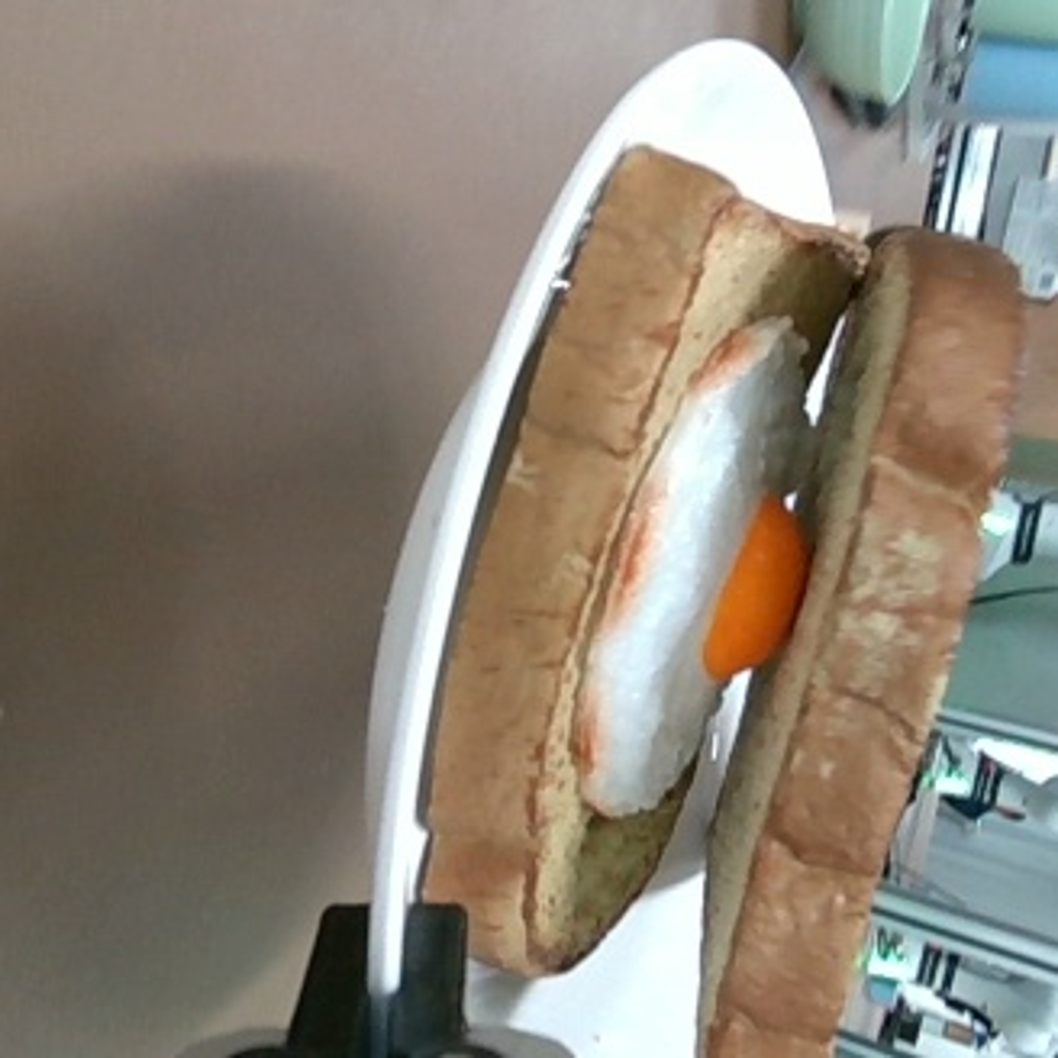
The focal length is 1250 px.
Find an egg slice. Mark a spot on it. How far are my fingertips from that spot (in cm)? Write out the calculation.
Where the fingertips would meet: pixel (390, 977), depth: about 16.4 cm
Egg slice: pixel (727, 456), depth: about 19.6 cm
Ahead = object depth - fingertip depth = 19.6 - 16.4 = 3.2 cm
Right of the fingertips: about 5.1 cm
Down from the fingertips: about -7.0 cm
Distance = sqrt(ahead^2 + right^2 + down^2) = sqrt(3.2^2 + 5.1^2 + (-7.0)^2) = 9.2 cm
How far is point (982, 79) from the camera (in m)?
0.973
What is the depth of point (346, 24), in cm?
31.5
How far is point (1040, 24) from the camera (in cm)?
92.5
